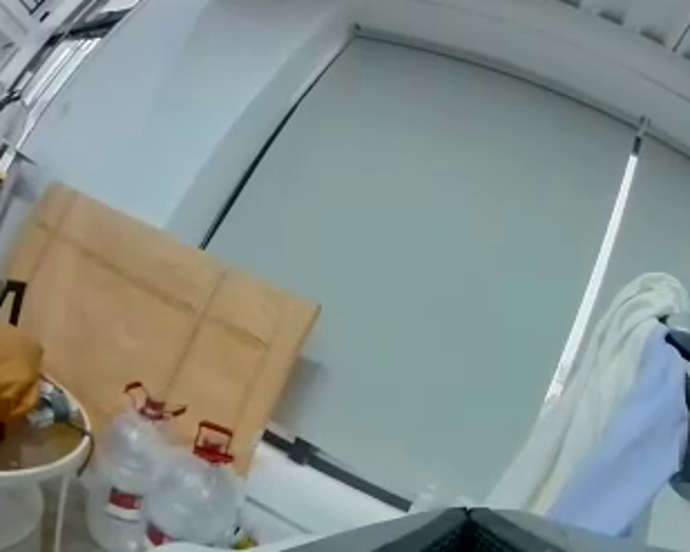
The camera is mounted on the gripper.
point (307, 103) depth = 2.02 meters
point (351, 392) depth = 1.39 meters
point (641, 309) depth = 0.16 meters
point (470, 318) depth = 1.34 meters
